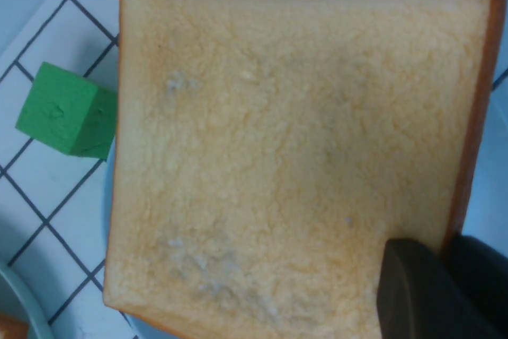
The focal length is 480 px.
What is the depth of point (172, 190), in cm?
13.9
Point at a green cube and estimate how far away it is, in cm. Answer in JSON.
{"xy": [68, 110], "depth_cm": 23.2}
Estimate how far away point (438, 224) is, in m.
0.115
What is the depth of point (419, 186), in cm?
11.6
